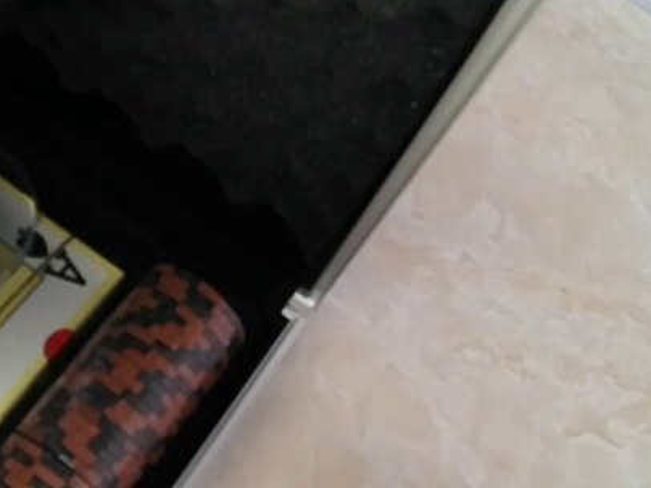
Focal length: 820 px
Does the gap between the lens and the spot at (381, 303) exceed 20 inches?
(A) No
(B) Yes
A
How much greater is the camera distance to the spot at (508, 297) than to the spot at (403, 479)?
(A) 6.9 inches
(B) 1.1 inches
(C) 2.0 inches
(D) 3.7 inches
C
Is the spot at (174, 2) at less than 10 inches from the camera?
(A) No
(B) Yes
B
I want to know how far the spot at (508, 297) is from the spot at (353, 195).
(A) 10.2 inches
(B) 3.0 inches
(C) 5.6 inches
C
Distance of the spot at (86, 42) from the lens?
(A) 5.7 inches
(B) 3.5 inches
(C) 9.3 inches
C
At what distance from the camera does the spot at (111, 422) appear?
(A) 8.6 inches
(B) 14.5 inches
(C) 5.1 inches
A
